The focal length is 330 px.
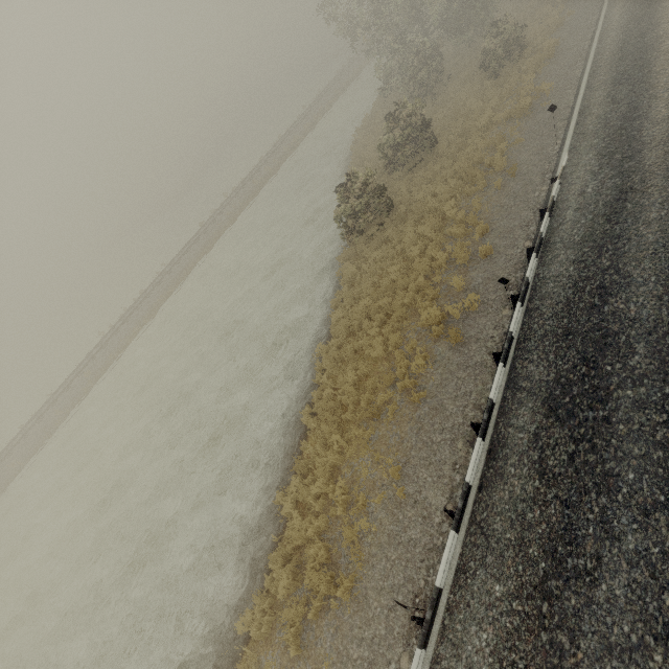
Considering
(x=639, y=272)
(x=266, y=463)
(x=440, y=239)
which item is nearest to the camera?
(x=639, y=272)

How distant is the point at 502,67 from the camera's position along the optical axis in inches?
790

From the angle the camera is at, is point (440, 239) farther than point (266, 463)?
Yes

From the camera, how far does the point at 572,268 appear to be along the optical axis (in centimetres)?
965

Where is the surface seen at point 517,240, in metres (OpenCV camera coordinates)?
(6.40, -3.26, 11.67)

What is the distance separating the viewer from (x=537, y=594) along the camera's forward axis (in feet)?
19.8

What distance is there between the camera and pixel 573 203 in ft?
36.4

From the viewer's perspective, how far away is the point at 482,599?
643 centimetres

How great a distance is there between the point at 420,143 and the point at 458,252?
10.3 meters

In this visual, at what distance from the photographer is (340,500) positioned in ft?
29.8

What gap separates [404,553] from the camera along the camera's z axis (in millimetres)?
7785

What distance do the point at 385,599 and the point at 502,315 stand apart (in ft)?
26.5

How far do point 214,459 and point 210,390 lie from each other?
436 cm

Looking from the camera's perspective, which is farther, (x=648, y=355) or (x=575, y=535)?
(x=648, y=355)

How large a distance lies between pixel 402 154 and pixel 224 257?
17557mm

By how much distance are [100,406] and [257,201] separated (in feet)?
75.2

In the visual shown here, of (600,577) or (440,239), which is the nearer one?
(600,577)

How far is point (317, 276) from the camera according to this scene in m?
18.3

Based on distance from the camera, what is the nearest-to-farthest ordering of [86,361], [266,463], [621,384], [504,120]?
[621,384] < [266,463] < [504,120] < [86,361]

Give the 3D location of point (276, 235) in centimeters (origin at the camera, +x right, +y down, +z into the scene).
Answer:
(-442, -753, 2548)

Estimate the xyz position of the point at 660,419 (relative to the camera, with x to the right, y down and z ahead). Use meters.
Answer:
(6.38, 1.67, 6.56)
